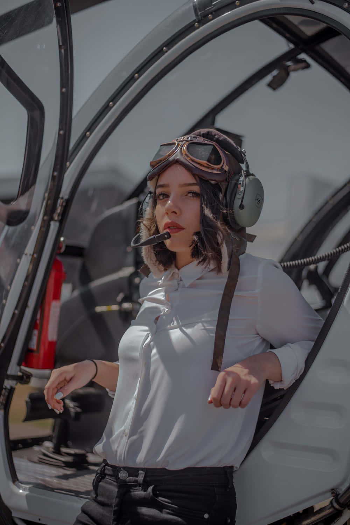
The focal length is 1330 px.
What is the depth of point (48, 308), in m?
3.238
